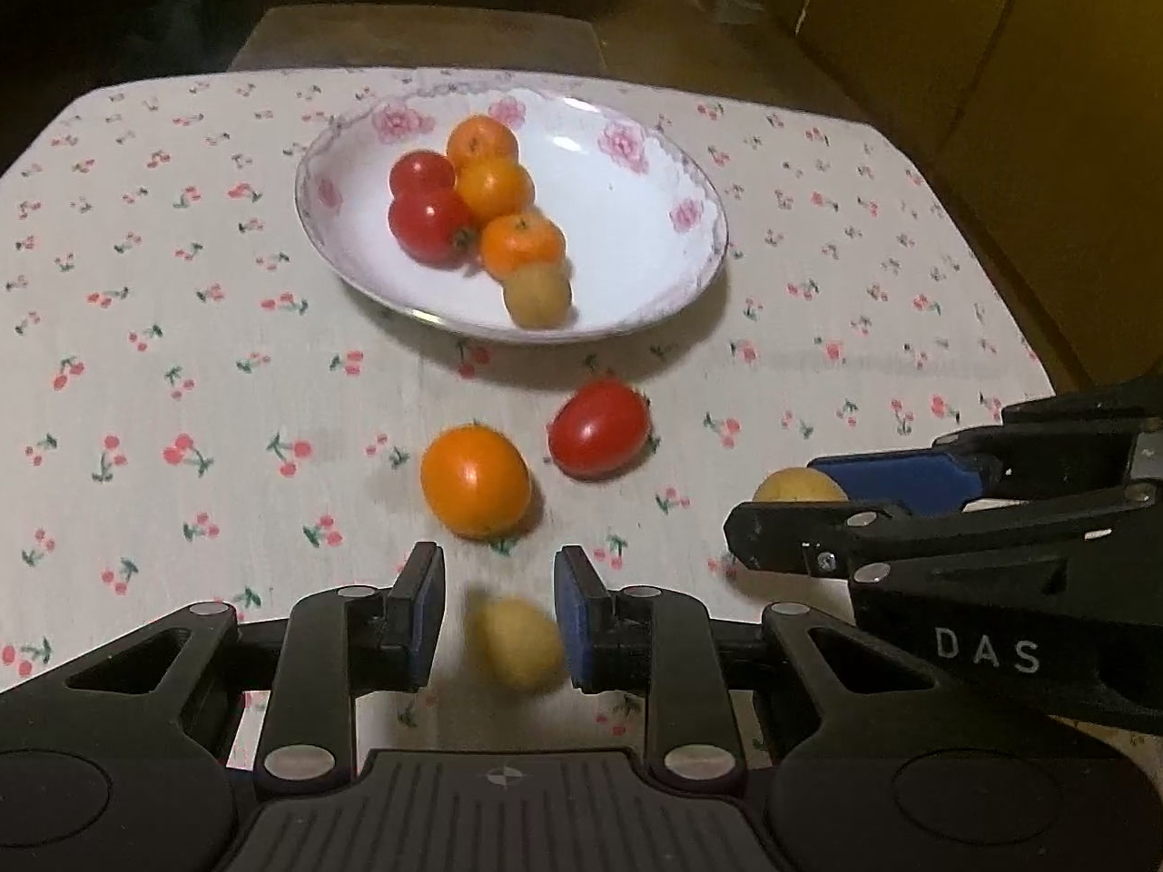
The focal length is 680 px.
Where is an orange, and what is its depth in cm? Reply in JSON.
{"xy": [472, 471], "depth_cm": 20.1}
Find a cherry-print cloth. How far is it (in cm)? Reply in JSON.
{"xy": [130, 405], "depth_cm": 22.8}
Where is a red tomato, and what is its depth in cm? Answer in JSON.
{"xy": [604, 426], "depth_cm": 22.3}
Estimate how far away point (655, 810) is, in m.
0.05
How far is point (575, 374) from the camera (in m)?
0.26
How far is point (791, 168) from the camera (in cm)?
38.1
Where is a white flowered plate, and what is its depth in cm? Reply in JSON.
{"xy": [639, 212], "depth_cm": 31.5}
